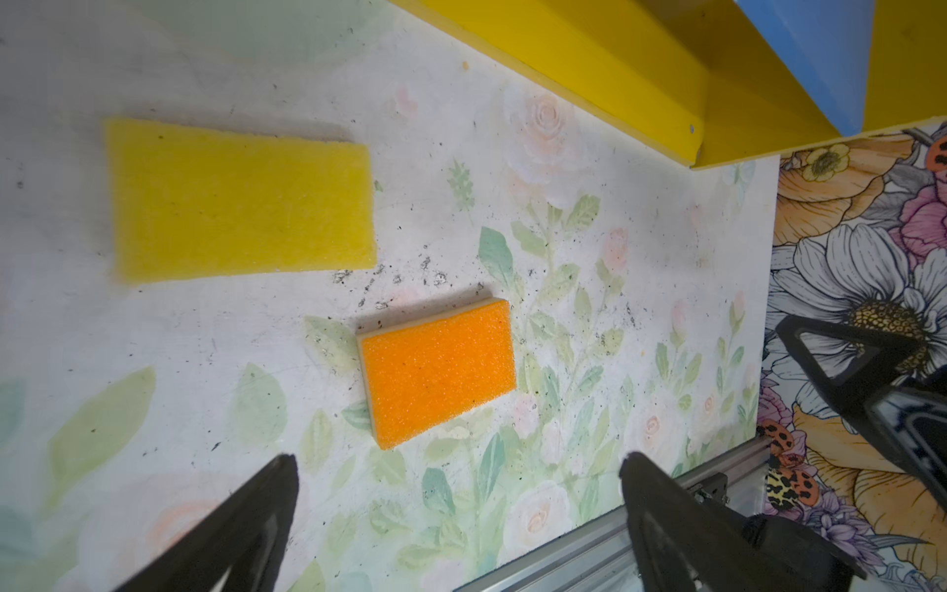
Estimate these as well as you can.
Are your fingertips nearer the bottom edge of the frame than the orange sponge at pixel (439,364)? Yes.
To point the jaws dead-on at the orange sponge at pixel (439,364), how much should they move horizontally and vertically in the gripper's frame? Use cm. It's 1.3cm left and 6.3cm down.
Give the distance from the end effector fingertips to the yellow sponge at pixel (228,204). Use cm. It's 16.1cm.
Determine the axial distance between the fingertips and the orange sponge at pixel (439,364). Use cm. Around 12.4cm forward.
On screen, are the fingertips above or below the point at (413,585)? In the 2D image, the fingertips are above the point at (413,585).
